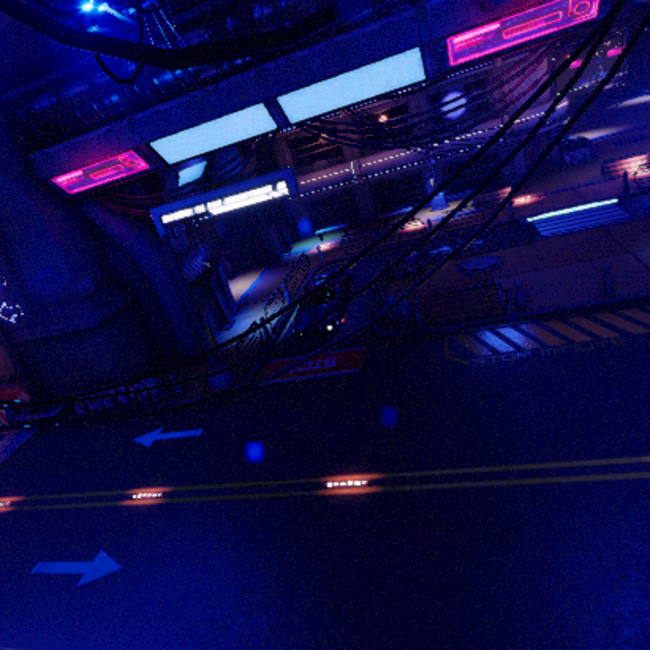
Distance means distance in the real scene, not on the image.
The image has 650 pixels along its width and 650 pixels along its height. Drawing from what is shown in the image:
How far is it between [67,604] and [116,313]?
41.1 ft

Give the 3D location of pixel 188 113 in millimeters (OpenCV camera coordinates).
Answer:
(-4684, -7193, 16772)

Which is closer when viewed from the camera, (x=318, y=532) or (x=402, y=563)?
(x=402, y=563)

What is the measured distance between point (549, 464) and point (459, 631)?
4.64 meters

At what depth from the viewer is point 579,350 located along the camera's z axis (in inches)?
629

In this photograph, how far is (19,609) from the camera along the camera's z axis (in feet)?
39.1

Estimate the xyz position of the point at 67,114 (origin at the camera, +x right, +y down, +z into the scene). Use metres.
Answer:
(-9.41, -7.64, 17.56)

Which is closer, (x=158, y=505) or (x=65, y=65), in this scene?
(x=158, y=505)

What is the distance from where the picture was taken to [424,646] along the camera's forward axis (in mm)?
8944

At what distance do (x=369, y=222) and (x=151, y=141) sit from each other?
2273cm

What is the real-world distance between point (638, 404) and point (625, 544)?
4.51 m

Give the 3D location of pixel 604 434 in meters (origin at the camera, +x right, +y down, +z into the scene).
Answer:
(6.48, 2.55, 12.51)

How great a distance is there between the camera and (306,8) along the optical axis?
49.3ft

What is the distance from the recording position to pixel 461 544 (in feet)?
35.0

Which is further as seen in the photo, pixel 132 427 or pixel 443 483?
pixel 132 427

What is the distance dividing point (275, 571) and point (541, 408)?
800 cm

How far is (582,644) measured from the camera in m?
8.42

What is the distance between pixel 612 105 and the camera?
54.9m

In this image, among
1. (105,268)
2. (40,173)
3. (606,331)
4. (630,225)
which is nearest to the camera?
(606,331)

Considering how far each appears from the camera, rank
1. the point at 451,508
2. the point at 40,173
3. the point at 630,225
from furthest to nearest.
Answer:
the point at 630,225 > the point at 40,173 > the point at 451,508

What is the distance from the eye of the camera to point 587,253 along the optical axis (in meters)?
21.9

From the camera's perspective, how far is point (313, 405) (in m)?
17.0

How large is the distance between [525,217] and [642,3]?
1461 cm
